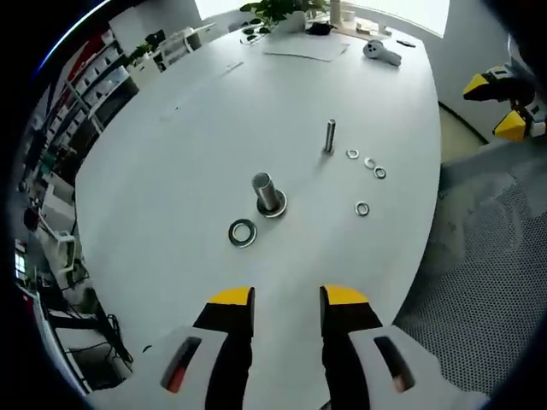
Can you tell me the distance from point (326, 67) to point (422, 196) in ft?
1.274

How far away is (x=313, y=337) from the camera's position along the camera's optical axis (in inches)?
6.46

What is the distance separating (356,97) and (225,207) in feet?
1.074

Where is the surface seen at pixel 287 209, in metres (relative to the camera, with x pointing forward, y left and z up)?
(0.226, -0.006, -0.004)

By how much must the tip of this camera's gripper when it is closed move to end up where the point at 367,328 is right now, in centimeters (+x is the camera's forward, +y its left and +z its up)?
(-6.6, -3.9, -0.2)

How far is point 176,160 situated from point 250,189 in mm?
171

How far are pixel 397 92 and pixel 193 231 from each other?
51.6 centimetres

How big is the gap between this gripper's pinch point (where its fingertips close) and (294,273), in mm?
78

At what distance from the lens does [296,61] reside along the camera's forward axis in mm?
387

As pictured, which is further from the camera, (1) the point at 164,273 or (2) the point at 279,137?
(2) the point at 279,137

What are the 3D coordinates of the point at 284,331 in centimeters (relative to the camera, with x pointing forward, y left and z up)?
(17.1, -0.2, -14.3)

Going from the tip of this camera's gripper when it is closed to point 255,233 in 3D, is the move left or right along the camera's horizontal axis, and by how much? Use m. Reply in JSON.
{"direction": "left", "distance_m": 0.031}

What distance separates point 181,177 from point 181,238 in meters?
0.107

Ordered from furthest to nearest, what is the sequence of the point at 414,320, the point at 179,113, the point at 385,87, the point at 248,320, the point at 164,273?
the point at 179,113, the point at 385,87, the point at 164,273, the point at 414,320, the point at 248,320

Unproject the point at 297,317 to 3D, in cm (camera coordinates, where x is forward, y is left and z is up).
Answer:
(17.7, -1.7, -12.5)

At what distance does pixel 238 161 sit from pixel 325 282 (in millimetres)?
207

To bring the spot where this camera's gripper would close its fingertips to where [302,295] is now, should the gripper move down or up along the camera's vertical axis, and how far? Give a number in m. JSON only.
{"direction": "down", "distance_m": 0.050}

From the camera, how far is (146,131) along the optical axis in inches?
13.75

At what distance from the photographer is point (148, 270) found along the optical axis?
21.2 centimetres

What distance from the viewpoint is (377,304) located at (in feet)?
0.556

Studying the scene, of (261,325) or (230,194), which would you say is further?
(230,194)

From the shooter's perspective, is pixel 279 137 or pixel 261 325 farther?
pixel 279 137

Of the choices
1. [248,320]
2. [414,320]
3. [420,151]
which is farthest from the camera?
[420,151]

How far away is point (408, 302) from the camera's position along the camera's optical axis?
6.39 inches

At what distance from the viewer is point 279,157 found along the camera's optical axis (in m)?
0.257

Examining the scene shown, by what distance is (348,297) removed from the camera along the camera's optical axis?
0.271 ft

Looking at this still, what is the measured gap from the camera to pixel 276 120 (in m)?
0.288
